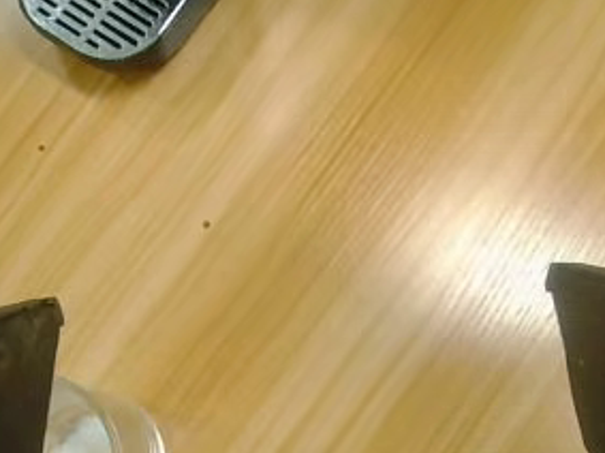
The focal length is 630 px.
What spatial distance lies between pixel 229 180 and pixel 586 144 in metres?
0.18

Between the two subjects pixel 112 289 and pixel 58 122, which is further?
pixel 58 122

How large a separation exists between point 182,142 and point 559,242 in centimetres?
20.1

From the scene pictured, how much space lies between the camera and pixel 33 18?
0.34 m

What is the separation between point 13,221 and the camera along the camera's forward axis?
13.27 inches

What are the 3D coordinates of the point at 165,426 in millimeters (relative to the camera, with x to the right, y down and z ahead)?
(-68, 98, 303)

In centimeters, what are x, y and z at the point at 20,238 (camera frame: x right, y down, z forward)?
(-14.6, 0.7, 33.4)

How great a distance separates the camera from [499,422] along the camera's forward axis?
0.977 ft

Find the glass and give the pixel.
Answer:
(95, 436)

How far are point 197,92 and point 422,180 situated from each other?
12.7 centimetres

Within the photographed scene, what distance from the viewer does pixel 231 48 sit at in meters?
0.36

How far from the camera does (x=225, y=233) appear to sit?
332mm

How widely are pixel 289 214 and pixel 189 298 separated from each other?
6.7 centimetres

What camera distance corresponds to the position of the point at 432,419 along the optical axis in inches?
11.78

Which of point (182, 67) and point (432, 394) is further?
point (182, 67)

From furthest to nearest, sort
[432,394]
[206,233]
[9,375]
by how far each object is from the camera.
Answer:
[206,233] → [432,394] → [9,375]

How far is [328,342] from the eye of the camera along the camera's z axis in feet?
1.03

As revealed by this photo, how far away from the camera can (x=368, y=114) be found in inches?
13.73
